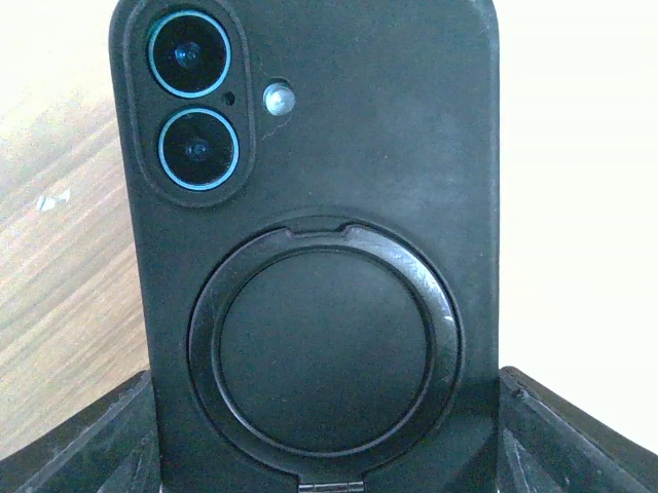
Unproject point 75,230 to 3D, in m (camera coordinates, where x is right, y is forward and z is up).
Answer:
(-0.132, 0.210, 0.011)

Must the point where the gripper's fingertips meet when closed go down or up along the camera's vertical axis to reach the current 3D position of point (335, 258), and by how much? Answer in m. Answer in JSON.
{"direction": "up", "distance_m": 0.033}

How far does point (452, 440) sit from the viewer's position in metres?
0.084

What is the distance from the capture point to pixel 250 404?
8.2 centimetres

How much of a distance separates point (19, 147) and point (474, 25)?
244mm

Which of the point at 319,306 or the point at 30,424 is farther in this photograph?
the point at 30,424

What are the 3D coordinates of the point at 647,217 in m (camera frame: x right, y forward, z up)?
(0.166, 0.207, 0.017)

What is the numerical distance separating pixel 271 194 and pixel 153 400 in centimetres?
5.1

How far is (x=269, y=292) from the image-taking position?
0.263 ft

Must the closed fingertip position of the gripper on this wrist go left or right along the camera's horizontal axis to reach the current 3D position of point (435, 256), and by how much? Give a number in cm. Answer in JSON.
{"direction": "right", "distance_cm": 2.1}

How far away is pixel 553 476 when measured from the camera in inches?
2.72

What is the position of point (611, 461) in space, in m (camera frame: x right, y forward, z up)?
(0.039, 0.055, -0.029)

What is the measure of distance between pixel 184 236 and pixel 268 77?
34 mm

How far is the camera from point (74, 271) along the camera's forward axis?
0.206 m

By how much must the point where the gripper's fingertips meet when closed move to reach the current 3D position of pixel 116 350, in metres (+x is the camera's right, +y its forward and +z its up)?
(-0.106, 0.104, -0.016)

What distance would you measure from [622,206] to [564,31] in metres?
0.105

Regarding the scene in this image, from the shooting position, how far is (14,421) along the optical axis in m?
0.194

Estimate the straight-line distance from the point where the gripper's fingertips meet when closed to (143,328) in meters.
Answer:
0.141

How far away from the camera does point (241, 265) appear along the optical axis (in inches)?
3.10

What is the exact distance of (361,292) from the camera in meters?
0.080

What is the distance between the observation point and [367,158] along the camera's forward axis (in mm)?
77

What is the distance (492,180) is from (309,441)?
2.53 inches

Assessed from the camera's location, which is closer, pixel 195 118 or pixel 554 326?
pixel 195 118

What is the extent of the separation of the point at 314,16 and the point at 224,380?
0.072 m

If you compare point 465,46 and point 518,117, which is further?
point 518,117
